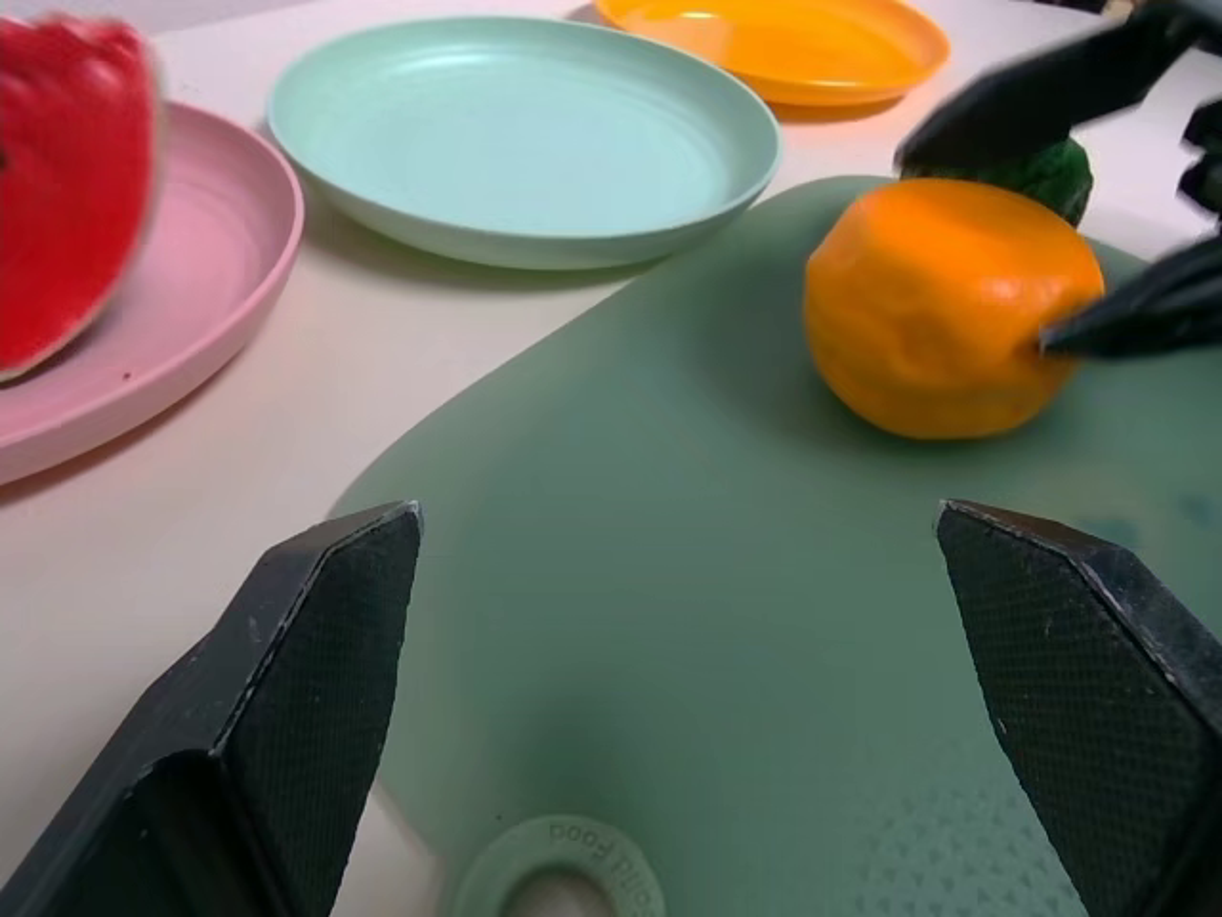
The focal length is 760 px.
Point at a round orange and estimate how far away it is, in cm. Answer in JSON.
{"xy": [940, 276], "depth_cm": 17.6}
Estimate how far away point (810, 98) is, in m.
0.362
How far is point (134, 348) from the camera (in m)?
0.212
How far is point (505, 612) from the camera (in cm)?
16.5
